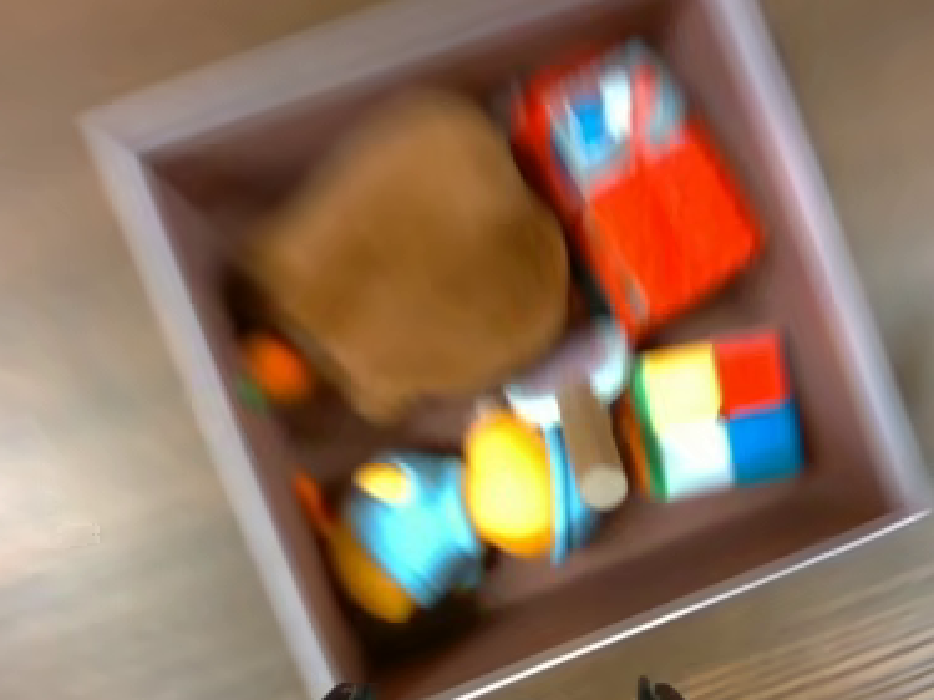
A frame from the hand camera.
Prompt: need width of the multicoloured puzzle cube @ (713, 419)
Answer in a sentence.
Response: The multicoloured puzzle cube @ (713, 419) measures 5.5 centimeters across.

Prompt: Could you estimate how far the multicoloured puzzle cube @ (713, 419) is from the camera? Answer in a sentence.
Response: Relative to the camera, the multicoloured puzzle cube @ (713, 419) sits at a depth of 25.4 centimeters.

